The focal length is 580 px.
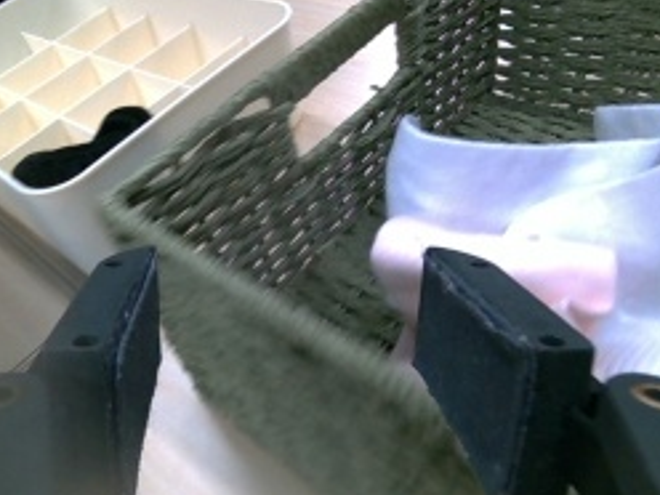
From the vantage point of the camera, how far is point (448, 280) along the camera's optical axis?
9.5 cm

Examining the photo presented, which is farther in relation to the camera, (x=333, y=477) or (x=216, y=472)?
(x=216, y=472)

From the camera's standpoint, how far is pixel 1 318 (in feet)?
1.02

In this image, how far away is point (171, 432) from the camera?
9.91 inches

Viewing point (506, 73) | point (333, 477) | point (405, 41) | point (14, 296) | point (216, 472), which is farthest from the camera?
point (506, 73)

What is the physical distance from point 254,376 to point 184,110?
172 mm

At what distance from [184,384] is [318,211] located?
0.343 ft

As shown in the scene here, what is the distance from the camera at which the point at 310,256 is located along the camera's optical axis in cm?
29.3

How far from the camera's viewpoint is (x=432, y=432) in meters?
0.10

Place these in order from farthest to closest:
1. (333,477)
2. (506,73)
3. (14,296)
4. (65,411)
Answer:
(506,73) > (14,296) > (333,477) > (65,411)

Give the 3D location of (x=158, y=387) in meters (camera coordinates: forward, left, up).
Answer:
(0.268, 0.083, -0.067)

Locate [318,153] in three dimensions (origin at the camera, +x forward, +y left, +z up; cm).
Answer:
(26.2, 0.6, 4.2)

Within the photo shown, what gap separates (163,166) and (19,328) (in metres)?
0.18

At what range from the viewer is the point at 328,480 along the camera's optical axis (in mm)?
206

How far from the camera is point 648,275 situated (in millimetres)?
230

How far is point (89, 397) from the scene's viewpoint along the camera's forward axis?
0.221 ft

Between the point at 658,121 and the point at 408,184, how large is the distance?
0.10 meters

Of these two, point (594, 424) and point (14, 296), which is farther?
point (14, 296)

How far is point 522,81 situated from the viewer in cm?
35.8

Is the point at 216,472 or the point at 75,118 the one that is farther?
the point at 75,118

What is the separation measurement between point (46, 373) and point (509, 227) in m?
0.21

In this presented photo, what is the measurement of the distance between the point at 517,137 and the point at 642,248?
132mm

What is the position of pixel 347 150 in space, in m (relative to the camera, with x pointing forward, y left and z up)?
(0.281, -0.007, 0.046)
